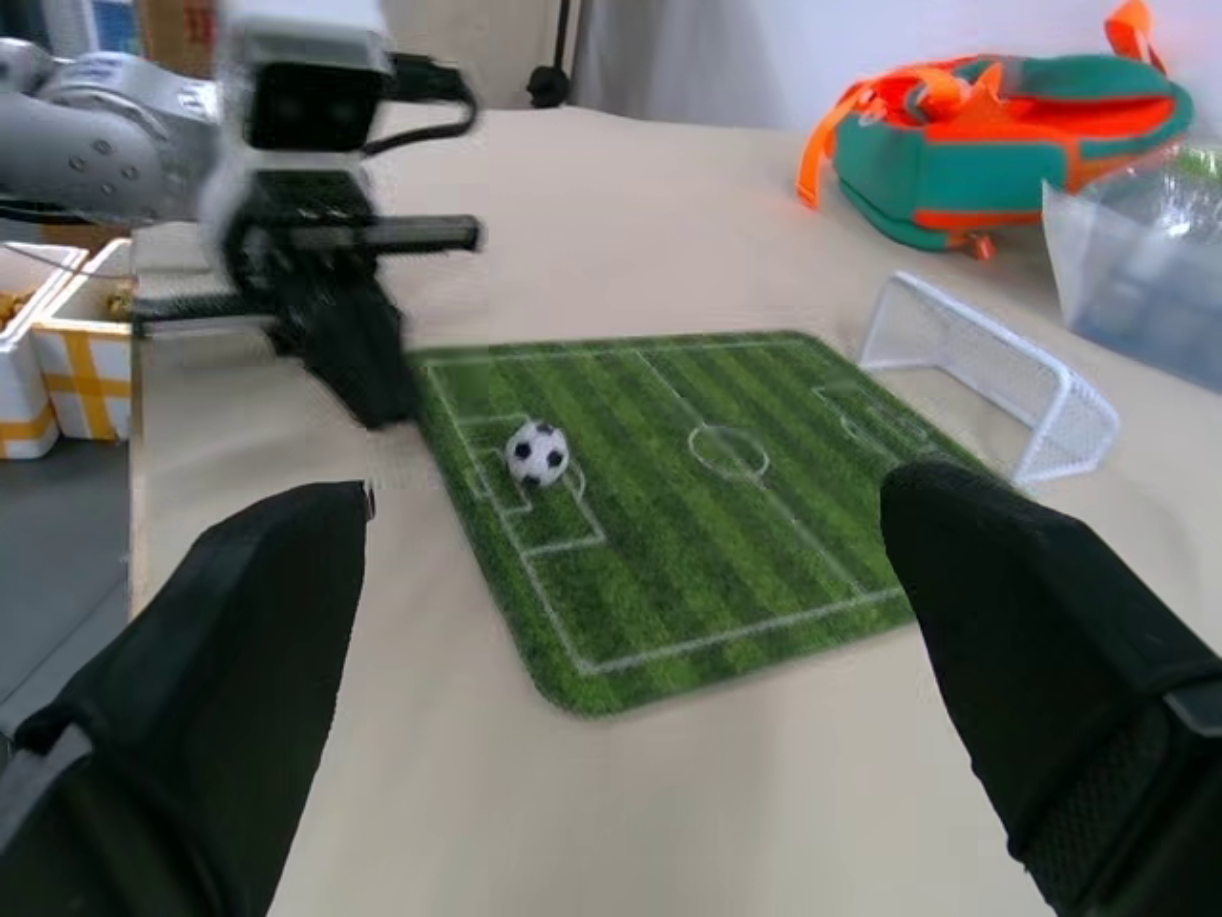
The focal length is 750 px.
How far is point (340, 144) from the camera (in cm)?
25.9
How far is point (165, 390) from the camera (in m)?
0.28
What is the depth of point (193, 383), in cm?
28.7
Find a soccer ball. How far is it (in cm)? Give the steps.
Pixel: (537, 449)
Edge pixels: (537, 421), (537, 486)
Span in the image = 486 - 421 = 65 px
Real span ~ 2.3 cm
Distance from the camera = focal length * real span / span in the image = 750 * 2.3 / 65 = 26.5 cm
